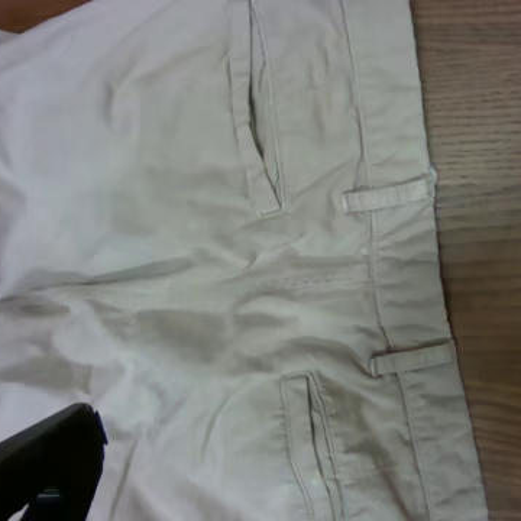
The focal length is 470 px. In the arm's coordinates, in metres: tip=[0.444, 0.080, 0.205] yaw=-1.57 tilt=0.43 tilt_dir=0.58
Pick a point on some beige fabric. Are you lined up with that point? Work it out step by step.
Beige fabric: pixel (125, 262)
Spot straight below the gripper: (404, 290)
Error right in the image: about -0.211 m
Error up in the image: about 0.012 m
Image right, in the arm's axes = (cos(yaw), sin(yaw)) = (cos(-1.57), sin(-1.57)) = (0.001, -1.000)
Image up, in the arm's axes = (-sin(yaw), cos(yaw)) = (1.000, 0.001)
Move = error right * image right + error up * image up = -0.211 * (0.001, -1.000) + 0.012 * (1.000, 0.001) = (0.012, 0.211) m
Target = tip + move = (0.444, 0.080) + (0.012, 0.211) = (0.456, 0.291) m
Distance to move = sqrt(0.012^2 + 0.211^2) = 0.211 m
Lined up (within 0.02 m)? 0.211 >= 0.02, so no
